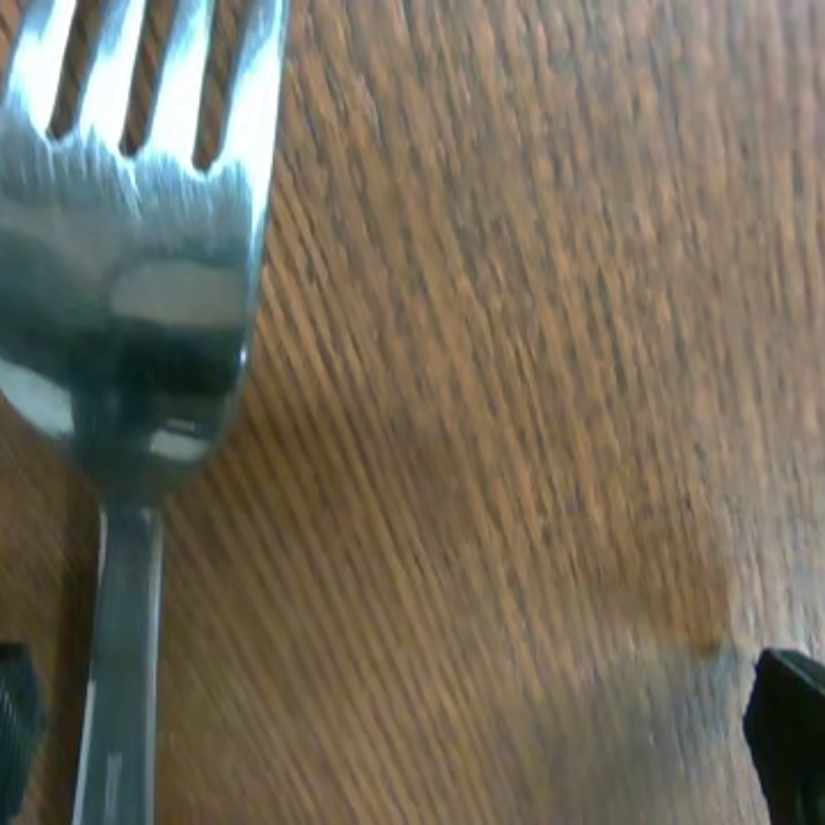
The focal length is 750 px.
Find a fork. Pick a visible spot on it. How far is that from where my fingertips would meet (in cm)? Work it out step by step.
Where the fingertips would meet: at (383, 682), depth ≈ 9.5 cm
Fork: at (120, 241), depth ≈ 8.0 cm
Forward = object depth − fingertip depth = 8.0 − 9.5 = -1.5 cm
Right of the fingertips ≈ -2.8 cm
Down from the fingertips ≈ -5.3 cm
Distance = √(forward² + right² + down²) = √((-1.5)² + (-2.8)² + (-5.3)²) = 6.2 cm
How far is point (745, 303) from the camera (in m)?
0.085
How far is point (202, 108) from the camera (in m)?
0.078
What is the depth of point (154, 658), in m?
0.103
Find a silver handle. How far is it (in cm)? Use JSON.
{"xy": [120, 734], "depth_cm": 10.7}
